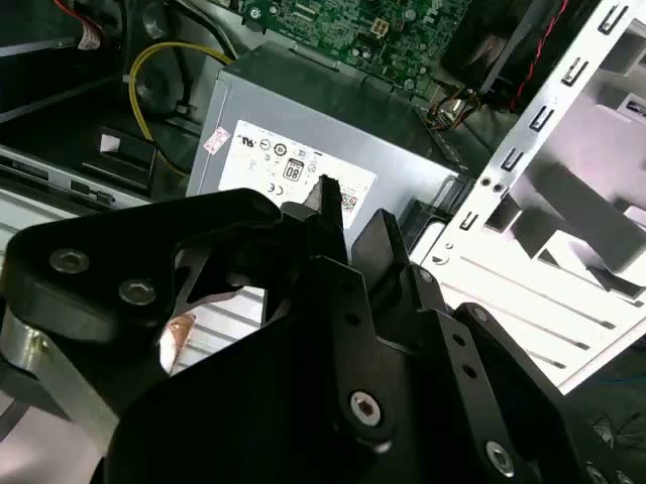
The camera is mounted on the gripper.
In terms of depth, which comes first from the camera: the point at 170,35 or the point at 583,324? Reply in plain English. Looks like the point at 170,35.
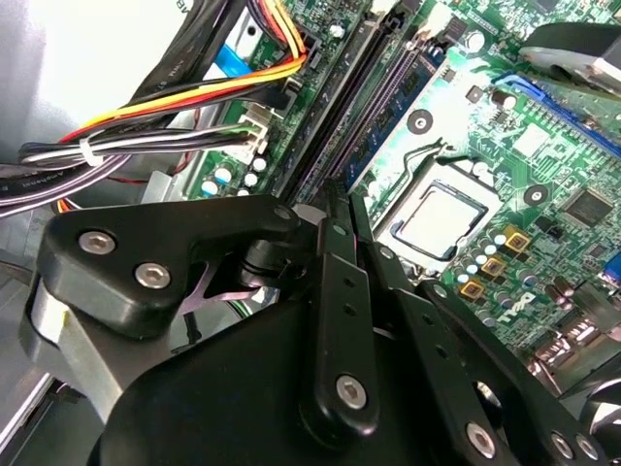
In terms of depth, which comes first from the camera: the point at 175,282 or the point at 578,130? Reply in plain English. Looks like the point at 175,282.
